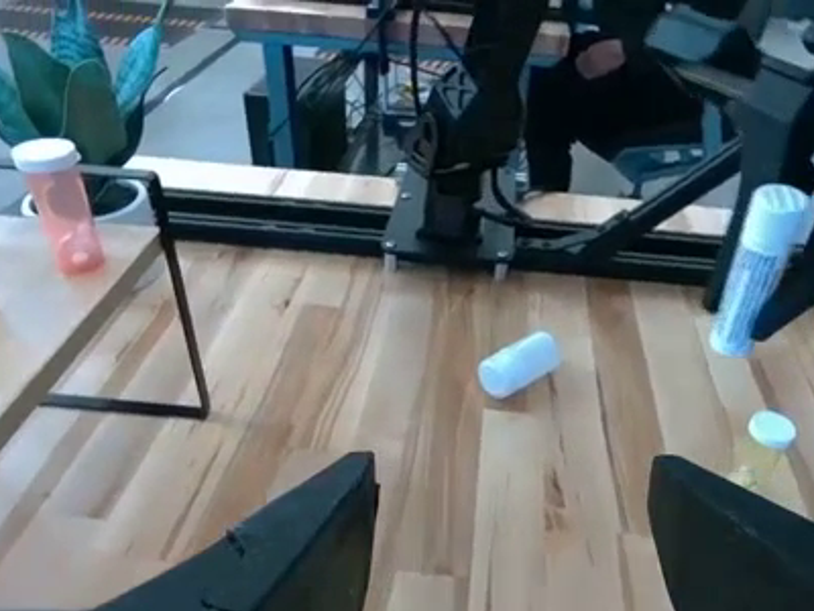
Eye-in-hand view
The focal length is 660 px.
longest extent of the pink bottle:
6.5 cm
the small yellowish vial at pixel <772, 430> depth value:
40.9 cm
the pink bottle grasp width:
2.3 cm
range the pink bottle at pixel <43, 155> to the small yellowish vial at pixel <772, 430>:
42.6 cm
